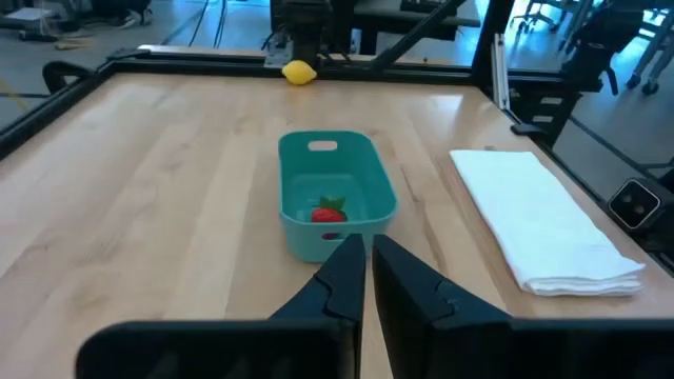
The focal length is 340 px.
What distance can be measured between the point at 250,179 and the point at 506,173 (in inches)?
12.51

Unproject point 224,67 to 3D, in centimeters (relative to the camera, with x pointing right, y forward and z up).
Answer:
(-21.8, 64.4, 23.7)

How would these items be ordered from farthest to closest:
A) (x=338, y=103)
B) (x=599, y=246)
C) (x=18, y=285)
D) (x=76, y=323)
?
(x=338, y=103) → (x=599, y=246) → (x=18, y=285) → (x=76, y=323)

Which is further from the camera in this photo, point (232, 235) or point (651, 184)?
point (651, 184)

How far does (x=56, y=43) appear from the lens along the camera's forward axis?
3.065m

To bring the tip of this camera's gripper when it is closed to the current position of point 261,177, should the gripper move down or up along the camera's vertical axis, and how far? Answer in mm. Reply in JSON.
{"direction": "up", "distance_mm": 37}

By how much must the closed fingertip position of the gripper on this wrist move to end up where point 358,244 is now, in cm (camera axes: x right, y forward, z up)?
(-0.5, -1.3, 0.4)

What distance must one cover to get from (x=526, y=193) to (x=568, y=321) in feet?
1.352

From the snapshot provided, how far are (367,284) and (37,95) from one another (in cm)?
294.1

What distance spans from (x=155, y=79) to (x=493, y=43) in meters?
0.636

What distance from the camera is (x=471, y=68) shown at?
0.696 m

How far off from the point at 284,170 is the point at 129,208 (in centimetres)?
16.3

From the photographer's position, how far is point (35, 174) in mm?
379

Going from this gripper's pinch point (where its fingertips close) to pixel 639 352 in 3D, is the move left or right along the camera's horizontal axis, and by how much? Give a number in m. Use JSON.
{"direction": "right", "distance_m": 0.022}

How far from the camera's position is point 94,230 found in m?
0.319

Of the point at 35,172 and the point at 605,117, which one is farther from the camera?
the point at 605,117

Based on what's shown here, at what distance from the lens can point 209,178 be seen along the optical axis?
1.289 ft

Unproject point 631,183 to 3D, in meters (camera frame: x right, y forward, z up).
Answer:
(0.321, 0.371, 0.010)

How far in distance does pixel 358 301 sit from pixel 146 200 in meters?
0.357

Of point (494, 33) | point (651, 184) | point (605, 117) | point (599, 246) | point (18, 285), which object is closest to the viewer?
point (18, 285)

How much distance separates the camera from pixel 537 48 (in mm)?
3610

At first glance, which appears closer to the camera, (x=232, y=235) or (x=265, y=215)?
(x=232, y=235)

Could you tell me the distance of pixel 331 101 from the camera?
58.5 centimetres

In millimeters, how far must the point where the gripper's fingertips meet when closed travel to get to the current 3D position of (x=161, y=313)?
218

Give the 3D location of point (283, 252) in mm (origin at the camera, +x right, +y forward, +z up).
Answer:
(-51, 312, -54)

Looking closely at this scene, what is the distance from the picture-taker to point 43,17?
3111mm

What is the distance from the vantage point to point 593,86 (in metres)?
0.730
